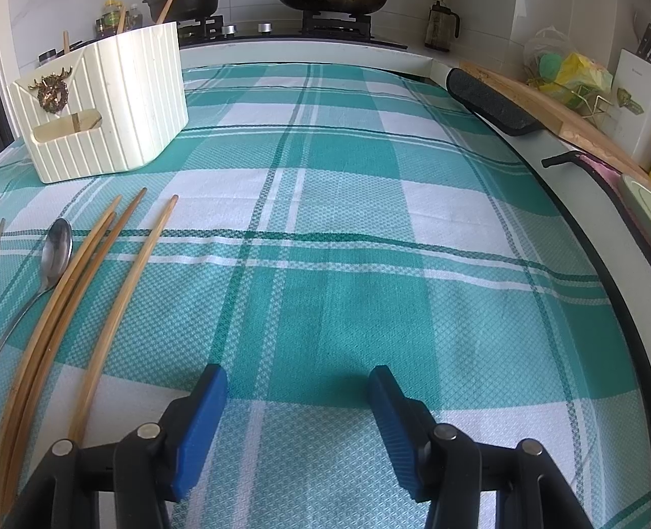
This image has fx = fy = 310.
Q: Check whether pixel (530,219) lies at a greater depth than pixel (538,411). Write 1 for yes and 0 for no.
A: 1
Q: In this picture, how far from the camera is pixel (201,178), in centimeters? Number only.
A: 21.7
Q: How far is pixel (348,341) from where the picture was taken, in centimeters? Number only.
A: 13.3
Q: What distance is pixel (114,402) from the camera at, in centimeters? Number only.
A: 10.0
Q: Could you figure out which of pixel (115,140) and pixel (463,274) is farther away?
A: pixel (115,140)
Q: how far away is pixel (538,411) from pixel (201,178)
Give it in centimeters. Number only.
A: 26.1
